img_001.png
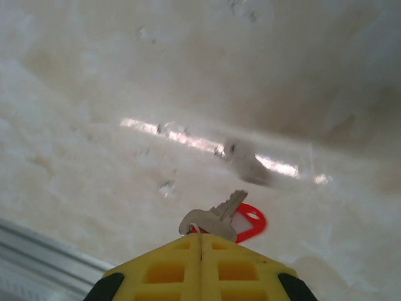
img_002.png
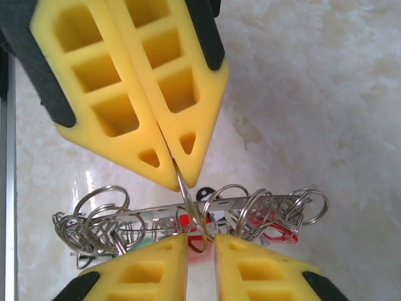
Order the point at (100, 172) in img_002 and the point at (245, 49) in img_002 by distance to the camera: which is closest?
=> The point at (100, 172) in img_002.
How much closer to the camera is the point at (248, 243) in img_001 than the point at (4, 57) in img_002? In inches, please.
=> 7.4 inches.
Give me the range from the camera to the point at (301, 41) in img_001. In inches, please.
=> 4.4 inches.
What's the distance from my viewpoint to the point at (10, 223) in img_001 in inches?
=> 9.7 inches.
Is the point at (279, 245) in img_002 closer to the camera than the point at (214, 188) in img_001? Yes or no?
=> No.
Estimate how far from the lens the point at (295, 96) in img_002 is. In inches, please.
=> 12.5 inches.
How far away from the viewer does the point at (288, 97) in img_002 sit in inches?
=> 12.5 inches.
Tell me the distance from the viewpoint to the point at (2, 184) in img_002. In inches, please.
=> 11.1 inches.
